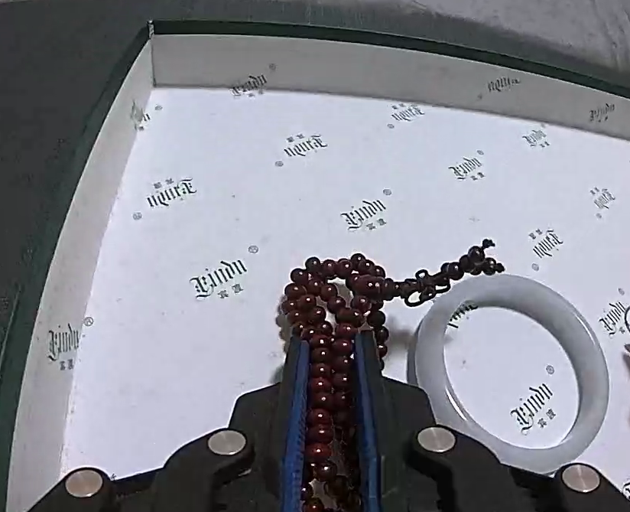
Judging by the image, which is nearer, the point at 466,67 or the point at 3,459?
the point at 3,459

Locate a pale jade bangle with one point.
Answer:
[511, 361]

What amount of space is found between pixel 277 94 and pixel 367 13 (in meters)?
0.201

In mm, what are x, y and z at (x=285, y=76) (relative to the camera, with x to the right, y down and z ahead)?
(-14, -84, 211)

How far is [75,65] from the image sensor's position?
23.6 centimetres

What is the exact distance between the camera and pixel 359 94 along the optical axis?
0.719 feet

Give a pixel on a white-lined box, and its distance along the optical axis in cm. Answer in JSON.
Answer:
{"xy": [251, 59], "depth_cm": 20.3}

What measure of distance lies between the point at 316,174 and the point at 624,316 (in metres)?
0.139

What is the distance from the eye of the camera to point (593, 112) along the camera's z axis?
22.9 centimetres

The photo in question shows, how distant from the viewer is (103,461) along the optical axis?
0.354 ft

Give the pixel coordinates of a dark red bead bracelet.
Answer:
[331,396]

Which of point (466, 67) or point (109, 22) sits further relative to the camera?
point (109, 22)

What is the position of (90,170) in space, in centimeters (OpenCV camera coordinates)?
(-7.4, -2.7, 14.0)

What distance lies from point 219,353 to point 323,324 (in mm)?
31

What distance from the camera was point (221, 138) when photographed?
0.189 metres

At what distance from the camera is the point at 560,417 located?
0.129 metres

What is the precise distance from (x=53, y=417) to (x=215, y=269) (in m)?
0.070

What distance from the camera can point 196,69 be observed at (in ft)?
0.668

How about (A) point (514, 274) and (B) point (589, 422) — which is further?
(A) point (514, 274)

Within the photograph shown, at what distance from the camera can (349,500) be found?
10.0cm
